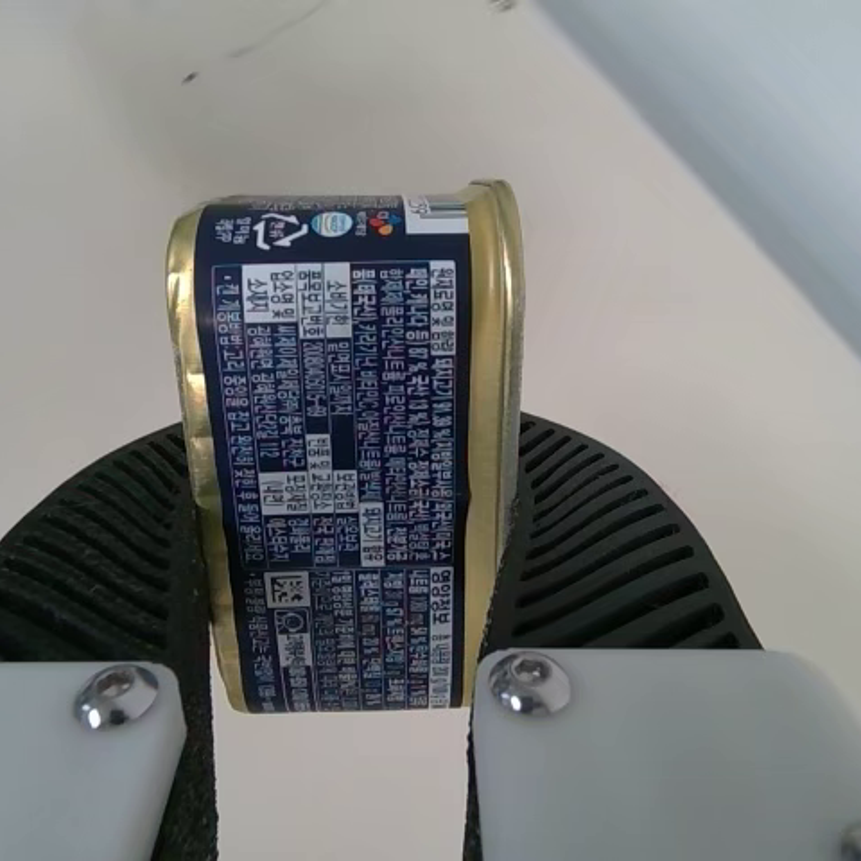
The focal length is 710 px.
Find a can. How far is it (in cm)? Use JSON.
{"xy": [348, 458], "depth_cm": 9.6}
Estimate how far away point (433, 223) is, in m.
0.088
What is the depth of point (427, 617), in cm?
10.5
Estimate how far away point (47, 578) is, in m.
0.083
